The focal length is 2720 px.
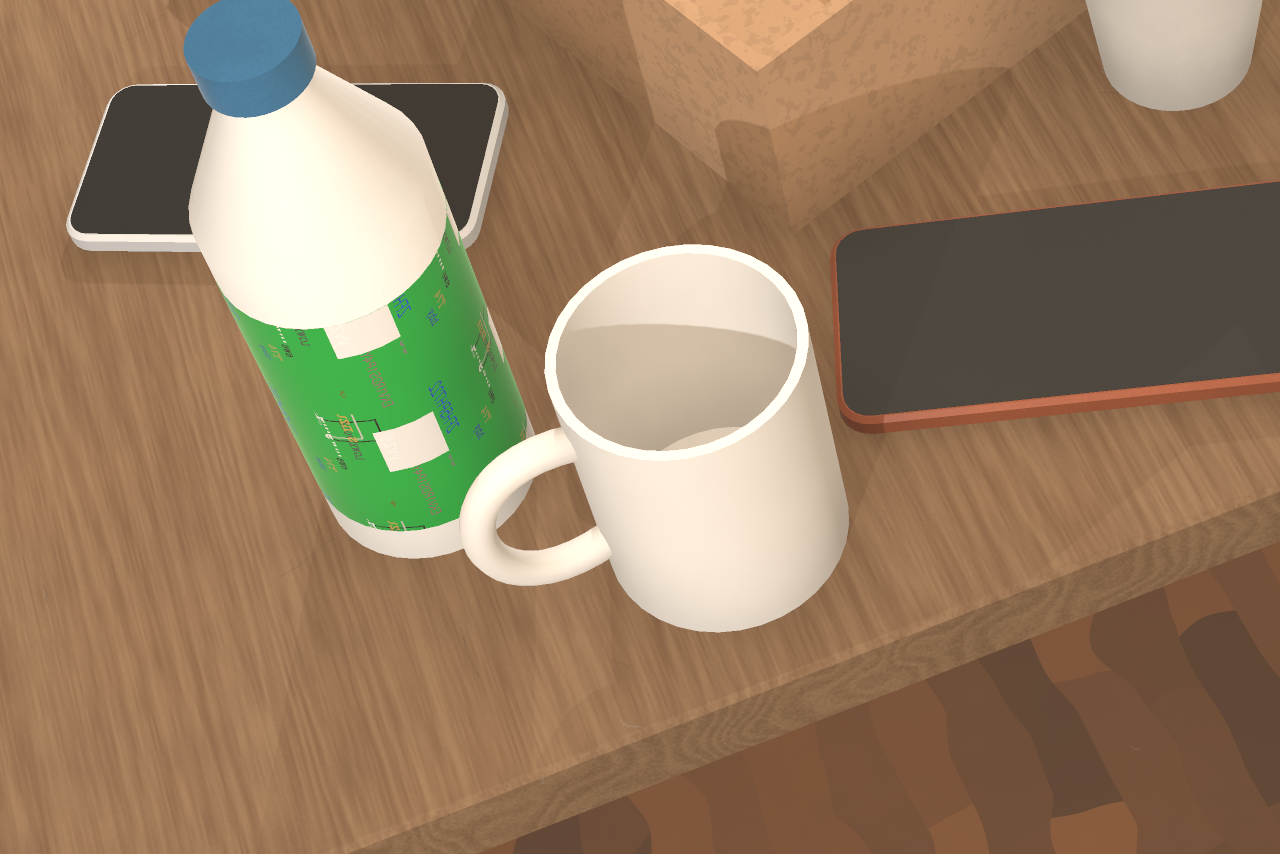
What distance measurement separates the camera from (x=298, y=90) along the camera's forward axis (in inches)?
26.26

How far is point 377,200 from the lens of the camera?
691mm

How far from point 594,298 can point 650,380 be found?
47mm

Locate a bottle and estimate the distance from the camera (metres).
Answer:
[348,282], 0.695 metres

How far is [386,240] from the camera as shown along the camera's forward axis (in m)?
0.694

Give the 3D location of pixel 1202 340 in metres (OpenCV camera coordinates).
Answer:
(0.162, -0.025, 0.781)

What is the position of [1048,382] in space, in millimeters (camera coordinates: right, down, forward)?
(118, -13, 782)

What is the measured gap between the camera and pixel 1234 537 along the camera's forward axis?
0.770 m

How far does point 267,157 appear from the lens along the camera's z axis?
2.221 ft

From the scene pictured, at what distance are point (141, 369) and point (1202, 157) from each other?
0.337 m

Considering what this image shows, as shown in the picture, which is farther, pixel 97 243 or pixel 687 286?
pixel 97 243

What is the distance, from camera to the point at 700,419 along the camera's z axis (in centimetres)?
79.5

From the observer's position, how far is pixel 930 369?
79.3 centimetres

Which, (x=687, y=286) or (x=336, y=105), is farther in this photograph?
(x=687, y=286)

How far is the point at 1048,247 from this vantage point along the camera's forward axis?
2.659 ft

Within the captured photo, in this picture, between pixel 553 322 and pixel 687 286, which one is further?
pixel 553 322

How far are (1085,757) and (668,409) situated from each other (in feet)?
3.035

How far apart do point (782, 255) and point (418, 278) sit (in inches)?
6.44
